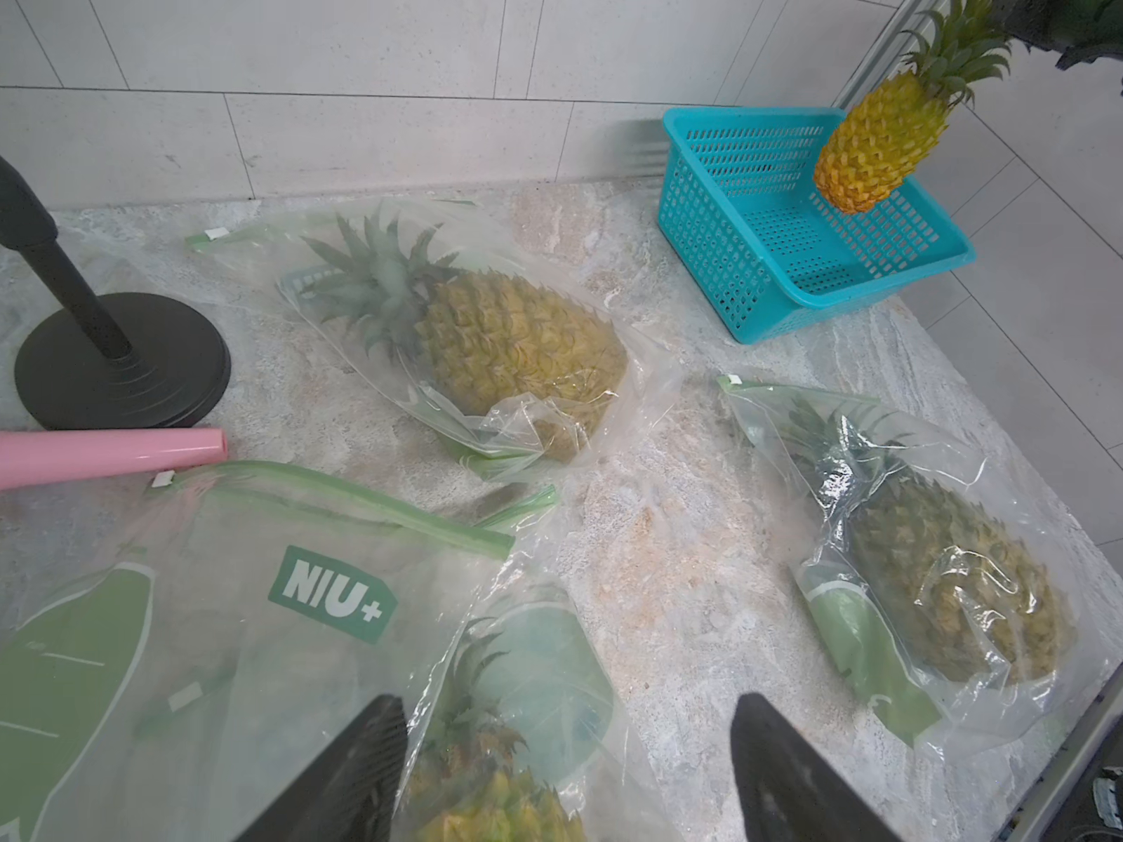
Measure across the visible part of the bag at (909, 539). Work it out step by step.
Physical span ~ 17.4 cm
Edge pixels: (800, 587), (1017, 494)
Apparent span = sqrt((1017 - 800)**2 + (587 - 494)**2) = 236 px
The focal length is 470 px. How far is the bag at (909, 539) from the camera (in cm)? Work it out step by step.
Depth = focal length * physical span / apparent span = 470 * 17.4 / 236 = 34.7 cm
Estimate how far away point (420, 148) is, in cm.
47.3
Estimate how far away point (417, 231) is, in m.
0.352
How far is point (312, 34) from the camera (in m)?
0.365
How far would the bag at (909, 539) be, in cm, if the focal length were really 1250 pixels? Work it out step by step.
Depth = focal length * physical span / apparent span = 1250 * 17.4 / 236 = 92.2 cm
